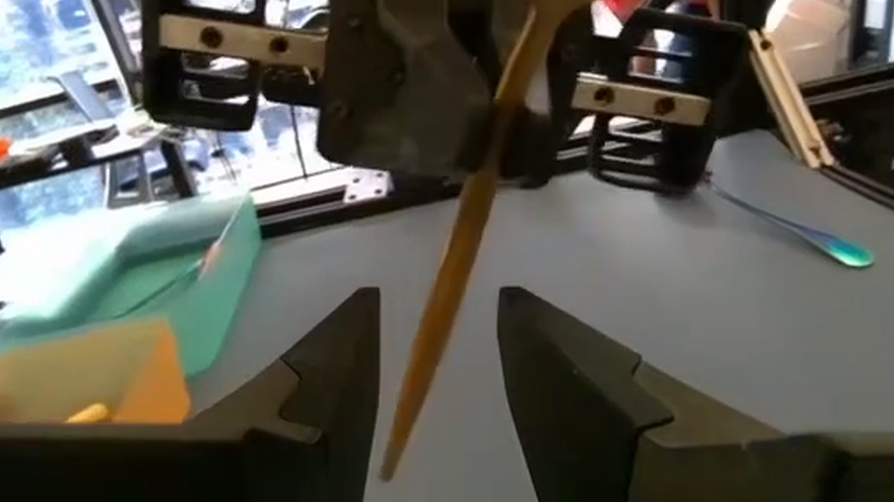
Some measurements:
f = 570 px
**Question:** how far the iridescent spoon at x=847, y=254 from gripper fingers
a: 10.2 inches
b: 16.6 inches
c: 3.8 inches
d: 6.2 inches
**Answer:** b

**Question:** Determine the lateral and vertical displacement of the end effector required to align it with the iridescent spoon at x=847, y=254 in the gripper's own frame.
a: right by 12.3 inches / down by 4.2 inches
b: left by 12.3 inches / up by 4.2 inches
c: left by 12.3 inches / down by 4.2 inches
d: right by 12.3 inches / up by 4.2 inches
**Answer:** a

